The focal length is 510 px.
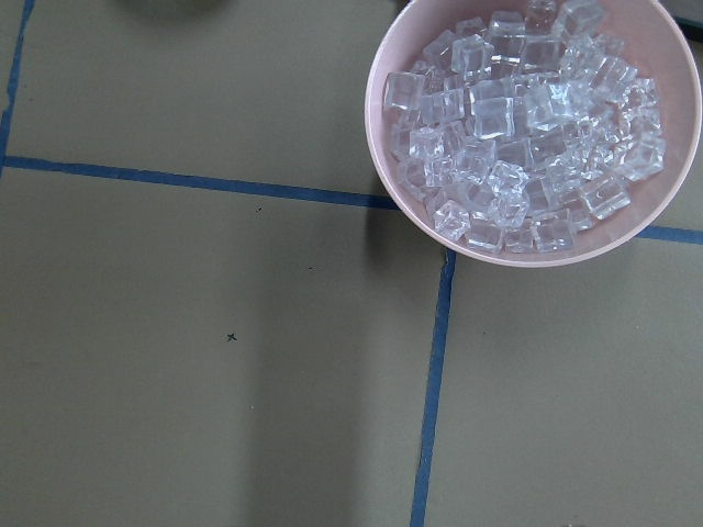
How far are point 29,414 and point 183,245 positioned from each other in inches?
7.72

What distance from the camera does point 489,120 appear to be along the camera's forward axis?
34.7 cm

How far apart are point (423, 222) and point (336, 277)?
11.0cm

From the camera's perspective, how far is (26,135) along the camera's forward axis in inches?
17.86

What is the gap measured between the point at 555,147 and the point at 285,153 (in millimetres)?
213

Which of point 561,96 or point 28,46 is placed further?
point 28,46

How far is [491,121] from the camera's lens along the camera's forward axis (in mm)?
347

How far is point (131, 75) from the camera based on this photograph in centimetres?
44.9

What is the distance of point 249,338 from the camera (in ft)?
1.376

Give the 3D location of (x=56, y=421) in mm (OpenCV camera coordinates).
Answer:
(-251, 135, 429)

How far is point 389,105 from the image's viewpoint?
0.362m

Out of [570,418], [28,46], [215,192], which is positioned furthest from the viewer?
[28,46]

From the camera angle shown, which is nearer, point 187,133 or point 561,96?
point 561,96

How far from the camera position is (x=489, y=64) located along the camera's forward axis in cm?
35.6

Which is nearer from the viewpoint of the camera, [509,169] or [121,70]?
[509,169]

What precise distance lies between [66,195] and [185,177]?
10.9 cm

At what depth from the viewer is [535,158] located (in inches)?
13.64

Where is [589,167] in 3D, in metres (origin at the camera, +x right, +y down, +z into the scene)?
(0.160, -0.064, 0.344)

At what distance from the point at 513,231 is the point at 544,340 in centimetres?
10.2

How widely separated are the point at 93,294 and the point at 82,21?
24.8 cm

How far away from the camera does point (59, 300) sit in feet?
1.436

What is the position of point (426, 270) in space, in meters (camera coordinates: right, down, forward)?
(0.060, 0.007, 0.410)

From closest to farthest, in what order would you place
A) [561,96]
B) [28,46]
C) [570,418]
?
1. [561,96]
2. [570,418]
3. [28,46]
